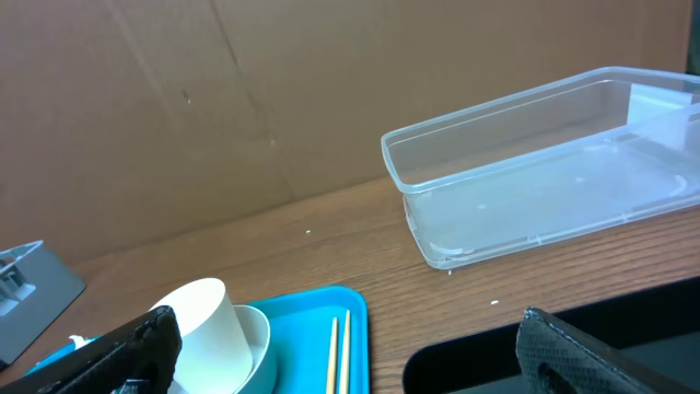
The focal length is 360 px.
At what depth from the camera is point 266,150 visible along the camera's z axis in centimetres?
61.9

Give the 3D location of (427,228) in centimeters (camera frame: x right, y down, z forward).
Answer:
(8.1, 3.3, 35.7)

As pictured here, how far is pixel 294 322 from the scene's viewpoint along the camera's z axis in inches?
14.75

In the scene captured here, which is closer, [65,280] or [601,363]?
[601,363]

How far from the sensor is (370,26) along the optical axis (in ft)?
1.738

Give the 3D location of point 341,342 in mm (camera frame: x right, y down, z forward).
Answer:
(-5, 136, 329)

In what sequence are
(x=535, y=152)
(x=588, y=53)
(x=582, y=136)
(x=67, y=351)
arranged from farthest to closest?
(x=588, y=53) → (x=582, y=136) → (x=67, y=351) → (x=535, y=152)

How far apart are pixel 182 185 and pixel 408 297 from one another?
0.483 m

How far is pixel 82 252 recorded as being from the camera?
72.3 cm

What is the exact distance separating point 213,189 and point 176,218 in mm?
103

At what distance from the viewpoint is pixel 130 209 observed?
2.216 feet

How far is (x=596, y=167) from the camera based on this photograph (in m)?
0.323

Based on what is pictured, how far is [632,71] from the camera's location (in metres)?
0.423

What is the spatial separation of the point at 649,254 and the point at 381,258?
258mm

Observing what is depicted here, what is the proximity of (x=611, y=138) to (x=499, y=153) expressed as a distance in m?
0.194

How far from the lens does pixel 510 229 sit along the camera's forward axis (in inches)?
14.16

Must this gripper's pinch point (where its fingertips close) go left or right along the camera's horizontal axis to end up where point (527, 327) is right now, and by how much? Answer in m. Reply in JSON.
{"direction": "right", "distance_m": 0.046}

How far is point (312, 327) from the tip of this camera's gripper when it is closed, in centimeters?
28.3

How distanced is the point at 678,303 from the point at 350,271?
28.9 centimetres

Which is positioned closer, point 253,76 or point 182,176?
point 253,76

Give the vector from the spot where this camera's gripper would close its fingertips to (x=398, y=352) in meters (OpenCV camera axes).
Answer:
(0.045, 0.100, 0.209)

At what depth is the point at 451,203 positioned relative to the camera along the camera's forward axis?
0.337 m

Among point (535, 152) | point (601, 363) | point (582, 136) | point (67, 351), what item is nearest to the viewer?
point (601, 363)

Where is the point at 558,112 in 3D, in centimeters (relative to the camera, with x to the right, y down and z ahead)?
(28.4, -11.2, 47.2)

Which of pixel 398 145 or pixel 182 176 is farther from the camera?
pixel 182 176

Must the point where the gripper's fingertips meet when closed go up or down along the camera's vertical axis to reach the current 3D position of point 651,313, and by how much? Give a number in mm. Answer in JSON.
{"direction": "down", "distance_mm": 45}

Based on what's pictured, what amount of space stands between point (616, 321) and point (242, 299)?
379mm
